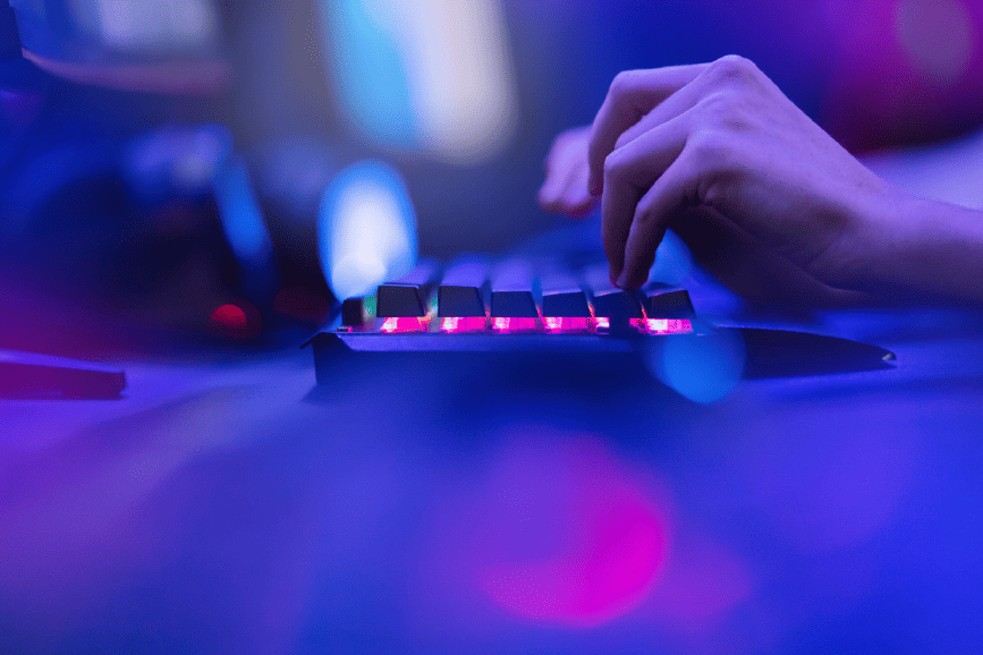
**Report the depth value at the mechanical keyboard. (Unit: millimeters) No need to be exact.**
about 218 millimeters

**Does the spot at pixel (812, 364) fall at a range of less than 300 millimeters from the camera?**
yes

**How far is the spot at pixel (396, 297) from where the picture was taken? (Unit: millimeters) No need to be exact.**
about 222 millimeters

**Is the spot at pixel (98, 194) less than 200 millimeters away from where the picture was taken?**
no

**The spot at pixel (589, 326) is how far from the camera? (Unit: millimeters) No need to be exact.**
about 218 millimeters

